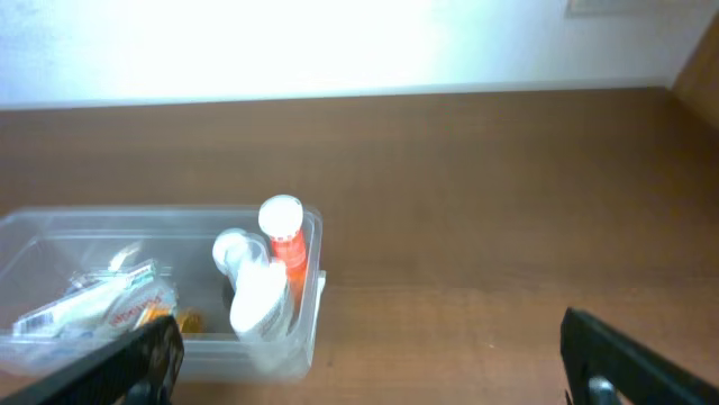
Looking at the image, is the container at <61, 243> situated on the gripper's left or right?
From what I can see, left.
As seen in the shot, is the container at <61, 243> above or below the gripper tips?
In the shot, the container at <61, 243> is above the gripper tips.
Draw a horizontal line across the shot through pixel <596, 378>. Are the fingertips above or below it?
The fingertips appear above pixel <596, 378> in the shot.
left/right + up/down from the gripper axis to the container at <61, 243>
You'd move 31.2 cm to the left and 12.7 cm down.
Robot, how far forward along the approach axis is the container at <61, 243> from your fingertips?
The container at <61, 243> is 25.3 cm ahead.
